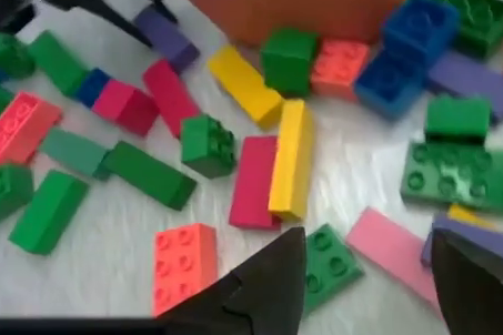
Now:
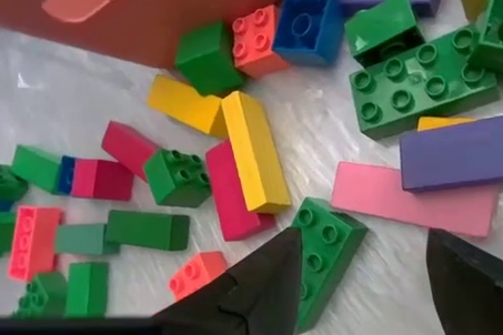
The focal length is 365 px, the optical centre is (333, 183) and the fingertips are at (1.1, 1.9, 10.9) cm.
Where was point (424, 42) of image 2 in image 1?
[483, 147]
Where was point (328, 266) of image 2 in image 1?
[322, 291]
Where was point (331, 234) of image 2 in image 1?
[337, 266]
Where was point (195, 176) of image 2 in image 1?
[225, 153]
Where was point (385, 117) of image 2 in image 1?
[426, 190]
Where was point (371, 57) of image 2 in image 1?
[435, 136]
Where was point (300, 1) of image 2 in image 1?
[394, 57]
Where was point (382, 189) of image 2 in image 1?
[398, 249]
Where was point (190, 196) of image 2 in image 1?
[211, 167]
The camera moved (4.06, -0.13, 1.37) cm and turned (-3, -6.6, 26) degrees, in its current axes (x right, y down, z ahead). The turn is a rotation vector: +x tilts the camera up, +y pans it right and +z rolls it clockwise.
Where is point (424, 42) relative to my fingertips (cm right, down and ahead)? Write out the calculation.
Match in image 1: (483, 147)
Lens distortion: small
Without the rotation = (483, 147) rotated by (3, 6.6, -26) degrees = (497, 50)
Parallax in x = 497 - 424 = 73 px
Pixels from centre = 497 - 333 = 164 px
Depth = (focal length * move right - pixels from centre * move ahead) / parallax = (365 * 4.06 - 164 * 1.37) / 73 = (1481.9 - 224.68) / 73 = 1257.22 / 73 = 17.2 cm
Right of the camera = (x - centre x) * depth / focal length = (424 - 333) * 17.2 / 365 = 4.3 cm
Down from the camera = (y - centre y) * depth / focal length = (42 - 183) * 17.2 / 365 = -6.6 cm
Offset = (right, down, depth) - fingertips = (4.3, -6.6, 17.2) - (1.1, 1.9, 10.9) = (3.2, -8.5, 6.3) cm
Between the fingers? no
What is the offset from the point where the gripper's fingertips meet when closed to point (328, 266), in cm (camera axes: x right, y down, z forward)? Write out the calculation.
Match in image 1: (322, 291)
Lens distortion: small
Without the rotation = (322, 291) rotated by (3, 6.6, -26) degrees = (407, 257)
Parallax in x = 407 - 328 = 79 px
Pixels from centre = 407 - 333 = 74 px
Depth = (focal length * move right - pixels from centre * move ahead) / parallax = (365 * 4.06 - 74 * 1.37) / 79 = (1481.9 - 101.38) / 79 = 1380.52 / 79 = 17.5 cm
Right of the camera = (x - centre x) * depth / focal length = (328 - 333) * 17.5 / 365 = -0.2 cm
Down from the camera = (y - centre y) * depth / focal length = (266 - 183) * 17.5 / 365 = 4.0 cm
Offset = (right, down, depth) - fingertips = (-0.2, 4.0, 17.5) - (1.1, 1.9, 10.9) = (-1.3, 2.1, 6.6) cm
Between the fingers? no
